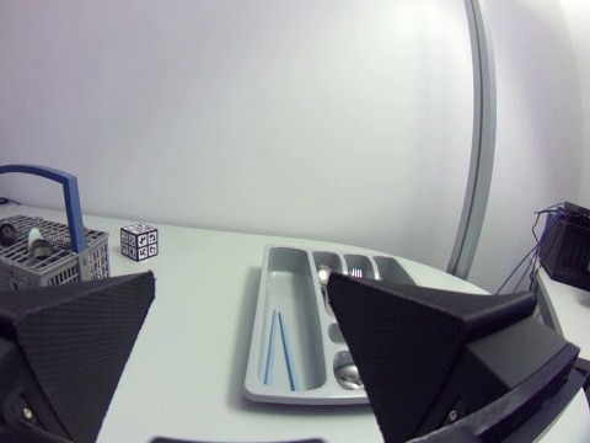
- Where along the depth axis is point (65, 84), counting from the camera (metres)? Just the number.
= 0.601
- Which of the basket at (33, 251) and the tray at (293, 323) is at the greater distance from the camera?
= tray
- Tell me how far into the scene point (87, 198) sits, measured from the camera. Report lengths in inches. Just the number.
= 28.4
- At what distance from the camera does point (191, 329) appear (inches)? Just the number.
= 13.7
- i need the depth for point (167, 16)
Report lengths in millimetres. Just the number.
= 603
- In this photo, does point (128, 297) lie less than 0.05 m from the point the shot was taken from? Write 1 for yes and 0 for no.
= 0
